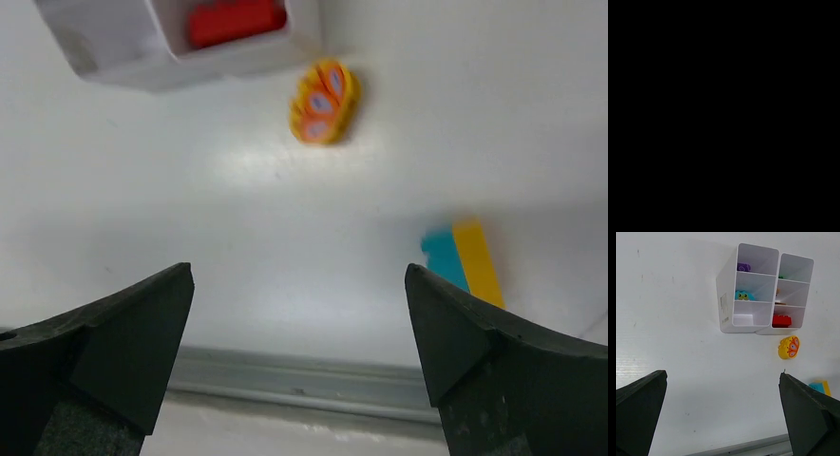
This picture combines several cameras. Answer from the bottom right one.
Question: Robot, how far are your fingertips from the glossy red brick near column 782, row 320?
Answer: 38.6 cm

